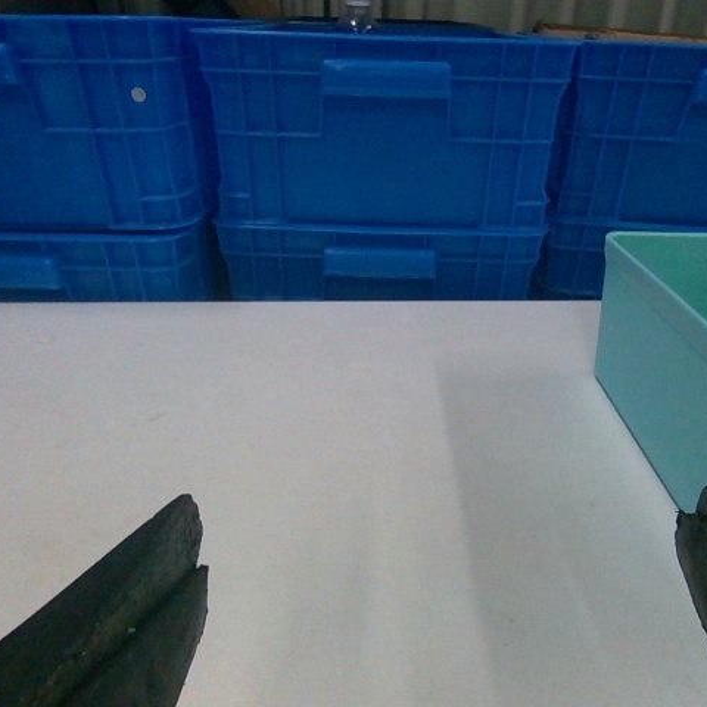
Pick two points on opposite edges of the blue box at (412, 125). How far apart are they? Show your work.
Actual size ≈ 28.3 cm
Edge pixels: (216, 120), (553, 129)
Apparent size = sqrt((553 - 216)^2 + (129 - 120)^2) = 337 px
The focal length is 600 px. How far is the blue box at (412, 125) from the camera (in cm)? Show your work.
Distance from the camera = focal length * actual size / apparent size = 600 * 28.3 / 337 = 50.4 cm
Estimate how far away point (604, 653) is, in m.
0.241
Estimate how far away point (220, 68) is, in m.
0.472
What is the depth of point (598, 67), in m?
0.510
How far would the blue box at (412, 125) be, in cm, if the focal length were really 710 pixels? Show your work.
Distance from the camera = focal length * actual size / apparent size = 710 * 28.3 / 337 = 59.6 cm
